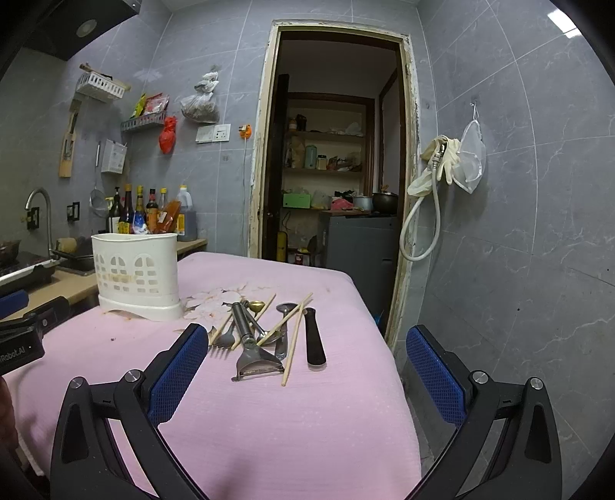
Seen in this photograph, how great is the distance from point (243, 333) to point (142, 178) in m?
1.156

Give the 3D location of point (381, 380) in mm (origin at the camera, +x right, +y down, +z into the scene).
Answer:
(83, 133, 221)

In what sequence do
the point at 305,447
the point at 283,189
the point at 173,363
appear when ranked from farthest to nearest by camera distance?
the point at 283,189 > the point at 305,447 > the point at 173,363

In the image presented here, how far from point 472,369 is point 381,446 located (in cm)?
69.5

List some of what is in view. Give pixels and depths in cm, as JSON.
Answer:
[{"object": "white slotted utensil holder", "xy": [136, 275], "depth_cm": 29.0}, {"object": "pink-covered table", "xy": [269, 415], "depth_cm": 17.2}, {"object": "fork", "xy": [225, 339], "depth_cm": 29.0}, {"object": "black-handled knife", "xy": [314, 338], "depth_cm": 29.1}, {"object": "floor", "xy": [424, 444], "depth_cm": 66.2}, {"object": "metal peeler", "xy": [250, 346], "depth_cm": 26.7}]

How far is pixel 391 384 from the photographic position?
21.7cm

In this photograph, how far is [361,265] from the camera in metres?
1.435

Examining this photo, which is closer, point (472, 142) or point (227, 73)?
point (472, 142)

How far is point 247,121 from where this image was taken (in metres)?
0.932

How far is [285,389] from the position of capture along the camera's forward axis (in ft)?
0.683

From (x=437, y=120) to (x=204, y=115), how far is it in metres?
1.097

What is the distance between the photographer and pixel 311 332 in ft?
1.011

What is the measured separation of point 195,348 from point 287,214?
221.5cm

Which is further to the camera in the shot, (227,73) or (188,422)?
(227,73)

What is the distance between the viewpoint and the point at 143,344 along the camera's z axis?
23.7 centimetres

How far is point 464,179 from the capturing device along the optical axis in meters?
0.631

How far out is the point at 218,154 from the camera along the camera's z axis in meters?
0.962

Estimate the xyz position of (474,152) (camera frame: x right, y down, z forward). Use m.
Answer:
(0.556, -0.343, 0.572)
